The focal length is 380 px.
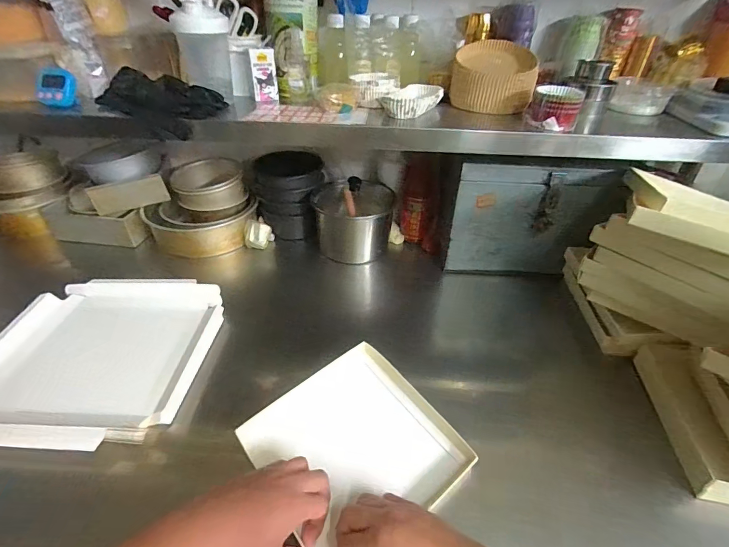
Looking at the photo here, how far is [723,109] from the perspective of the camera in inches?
25.13

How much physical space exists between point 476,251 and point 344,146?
40.5 cm

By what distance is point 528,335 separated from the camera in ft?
2.921

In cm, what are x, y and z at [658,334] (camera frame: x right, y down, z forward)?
(43.5, 9.0, 56.2)

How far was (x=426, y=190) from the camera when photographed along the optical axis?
2.828 feet

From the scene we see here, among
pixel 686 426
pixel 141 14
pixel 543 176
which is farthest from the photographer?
pixel 141 14

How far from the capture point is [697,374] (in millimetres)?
566

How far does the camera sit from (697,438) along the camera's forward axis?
49.6 centimetres

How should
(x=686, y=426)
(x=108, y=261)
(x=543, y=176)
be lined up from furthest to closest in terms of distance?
(x=108, y=261), (x=543, y=176), (x=686, y=426)

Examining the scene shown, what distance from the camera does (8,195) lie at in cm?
87.2

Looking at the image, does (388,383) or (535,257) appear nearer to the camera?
(388,383)

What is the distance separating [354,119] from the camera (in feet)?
2.117

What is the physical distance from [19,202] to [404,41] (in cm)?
92.6

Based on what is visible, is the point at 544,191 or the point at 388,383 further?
the point at 544,191

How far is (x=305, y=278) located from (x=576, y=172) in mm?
608

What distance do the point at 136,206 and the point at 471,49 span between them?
0.777 metres

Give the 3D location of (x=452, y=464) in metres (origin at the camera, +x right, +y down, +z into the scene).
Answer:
(0.114, 0.247, 0.492)

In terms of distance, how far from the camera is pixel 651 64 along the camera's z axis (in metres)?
0.754

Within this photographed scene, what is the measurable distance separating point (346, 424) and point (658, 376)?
0.472 meters

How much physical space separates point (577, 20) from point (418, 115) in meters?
0.378

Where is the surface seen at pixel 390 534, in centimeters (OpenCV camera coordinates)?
(2.5, 25.4, 37.0)

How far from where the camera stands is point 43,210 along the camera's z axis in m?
0.871
